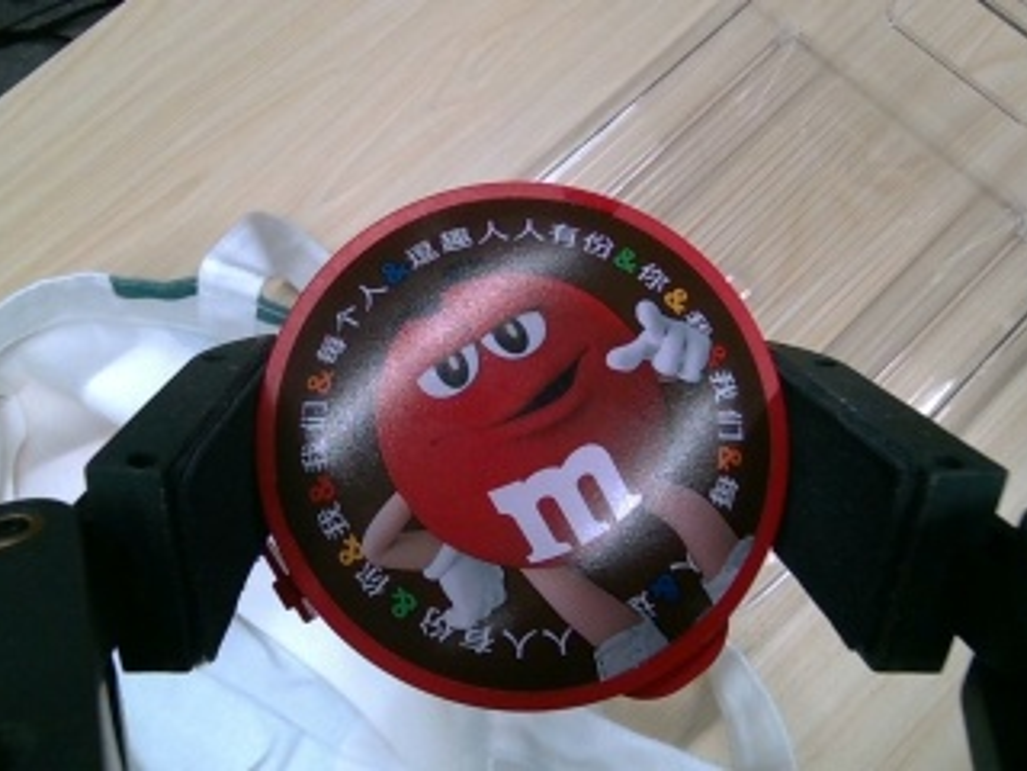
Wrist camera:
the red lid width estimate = 6.2 cm
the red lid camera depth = 8.1 cm
